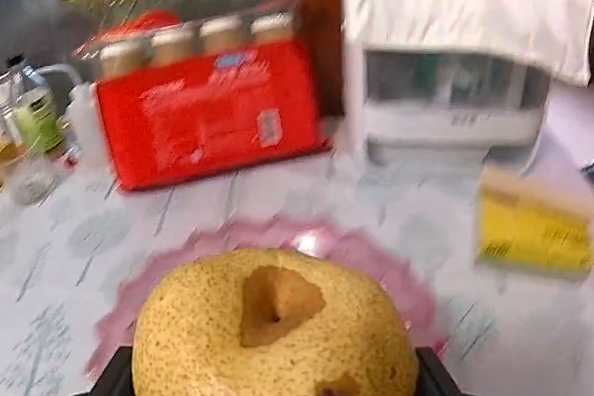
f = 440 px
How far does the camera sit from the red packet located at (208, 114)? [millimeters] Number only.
529

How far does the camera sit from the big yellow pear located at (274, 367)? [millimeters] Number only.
84

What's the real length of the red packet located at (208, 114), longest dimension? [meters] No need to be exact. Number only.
0.28

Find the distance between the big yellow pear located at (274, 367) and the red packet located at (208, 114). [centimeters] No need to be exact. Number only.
49

